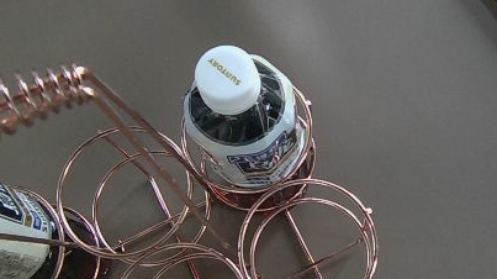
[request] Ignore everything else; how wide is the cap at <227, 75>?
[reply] 3.1 centimeters
